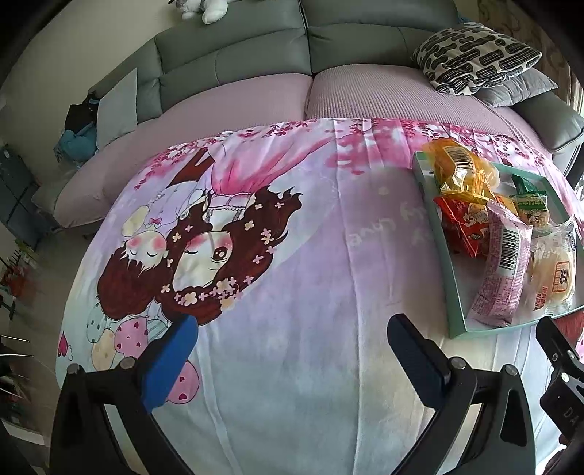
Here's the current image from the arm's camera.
[request] Give the depth of the surface at (x=129, y=203) relative to the camera. Measure in centimetres.
[reply] Around 35.1 cm.
[request] Give the pixel coordinates of the tray.
[reply] (x=449, y=277)
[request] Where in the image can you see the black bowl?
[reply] Not in frame.
